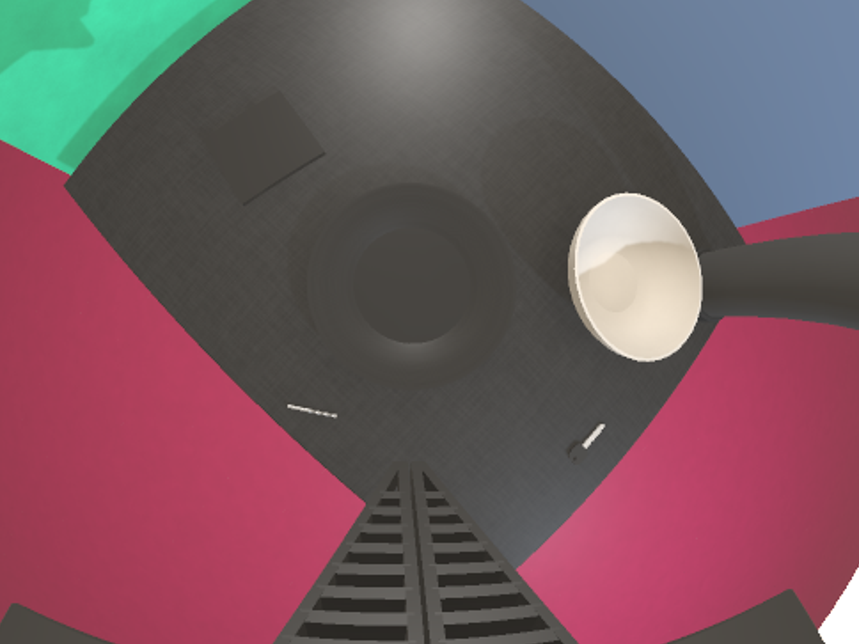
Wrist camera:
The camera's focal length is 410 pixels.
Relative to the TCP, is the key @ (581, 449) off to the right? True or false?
true
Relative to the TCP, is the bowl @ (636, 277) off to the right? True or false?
true
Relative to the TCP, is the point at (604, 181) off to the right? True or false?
true
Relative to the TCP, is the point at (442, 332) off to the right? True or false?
true
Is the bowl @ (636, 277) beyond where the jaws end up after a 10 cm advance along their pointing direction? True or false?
true
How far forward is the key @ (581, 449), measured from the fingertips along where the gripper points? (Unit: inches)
Something like 8.5 in.
